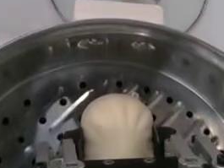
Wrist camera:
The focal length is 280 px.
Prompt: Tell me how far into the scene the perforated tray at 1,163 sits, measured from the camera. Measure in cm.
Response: 23.6

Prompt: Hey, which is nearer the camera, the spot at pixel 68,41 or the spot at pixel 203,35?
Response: spot at pixel 68,41

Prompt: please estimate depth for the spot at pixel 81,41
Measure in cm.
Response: 21.8

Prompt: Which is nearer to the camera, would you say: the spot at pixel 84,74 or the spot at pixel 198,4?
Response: spot at pixel 84,74

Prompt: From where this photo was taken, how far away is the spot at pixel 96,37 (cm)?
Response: 21.7

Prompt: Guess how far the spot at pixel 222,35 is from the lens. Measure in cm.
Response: 45.2

